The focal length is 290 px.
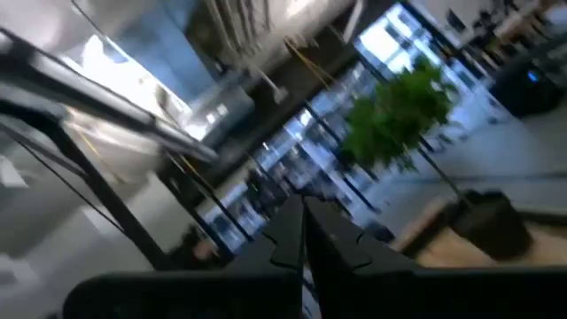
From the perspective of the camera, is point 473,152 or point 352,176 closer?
point 473,152

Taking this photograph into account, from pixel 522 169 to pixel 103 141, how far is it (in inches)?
178.91

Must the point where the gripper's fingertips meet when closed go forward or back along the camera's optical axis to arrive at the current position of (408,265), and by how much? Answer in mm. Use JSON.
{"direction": "back", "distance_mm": 50}

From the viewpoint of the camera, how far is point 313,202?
0.097 metres

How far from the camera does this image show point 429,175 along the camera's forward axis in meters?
3.895

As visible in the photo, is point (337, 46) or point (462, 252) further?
point (337, 46)

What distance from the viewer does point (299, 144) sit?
185.15 inches

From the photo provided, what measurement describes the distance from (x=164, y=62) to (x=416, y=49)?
375.1 centimetres

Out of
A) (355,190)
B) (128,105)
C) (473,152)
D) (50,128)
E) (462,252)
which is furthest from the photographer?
(355,190)

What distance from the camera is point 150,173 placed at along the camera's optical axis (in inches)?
176.33

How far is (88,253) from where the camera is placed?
12.779ft

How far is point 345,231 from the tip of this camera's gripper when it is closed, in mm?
35

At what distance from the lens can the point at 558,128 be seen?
256.3 cm

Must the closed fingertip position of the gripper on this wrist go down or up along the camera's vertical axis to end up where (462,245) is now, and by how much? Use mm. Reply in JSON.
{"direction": "down", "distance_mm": 189}

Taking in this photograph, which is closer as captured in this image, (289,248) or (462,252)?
(289,248)

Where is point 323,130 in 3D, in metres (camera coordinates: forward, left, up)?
(4.689, -0.674, 0.472)

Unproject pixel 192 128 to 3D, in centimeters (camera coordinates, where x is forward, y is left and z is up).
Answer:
(449.5, 140.4, 48.1)

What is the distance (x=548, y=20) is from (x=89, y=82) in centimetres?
419.0

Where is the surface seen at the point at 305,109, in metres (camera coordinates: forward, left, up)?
(4.742, -0.375, 0.828)

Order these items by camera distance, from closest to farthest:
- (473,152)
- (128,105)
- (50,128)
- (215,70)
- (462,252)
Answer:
(462,252), (50,128), (128,105), (473,152), (215,70)

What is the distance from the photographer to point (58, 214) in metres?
3.786

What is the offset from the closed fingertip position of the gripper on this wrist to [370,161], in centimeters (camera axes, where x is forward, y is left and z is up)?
(43.3, -15.6, 1.5)

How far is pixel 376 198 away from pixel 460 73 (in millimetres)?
2222

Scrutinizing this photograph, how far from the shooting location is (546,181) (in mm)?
2119

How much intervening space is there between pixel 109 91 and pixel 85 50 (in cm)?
48.3

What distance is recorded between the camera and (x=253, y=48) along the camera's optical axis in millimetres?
4222

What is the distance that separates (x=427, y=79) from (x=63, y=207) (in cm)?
460.4
